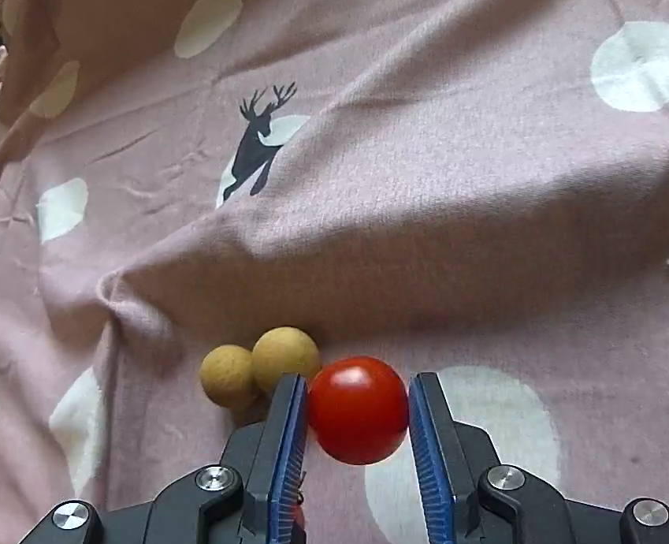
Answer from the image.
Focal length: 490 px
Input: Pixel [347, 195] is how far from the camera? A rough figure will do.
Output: ~7 in.
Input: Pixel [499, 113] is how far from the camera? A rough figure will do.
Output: ~7 in.
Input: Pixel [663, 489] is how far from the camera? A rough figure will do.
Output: ~4 in.
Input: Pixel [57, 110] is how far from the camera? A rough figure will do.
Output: ~16 in.
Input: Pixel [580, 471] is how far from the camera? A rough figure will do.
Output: ~5 in.
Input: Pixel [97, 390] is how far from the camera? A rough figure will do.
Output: ~8 in.
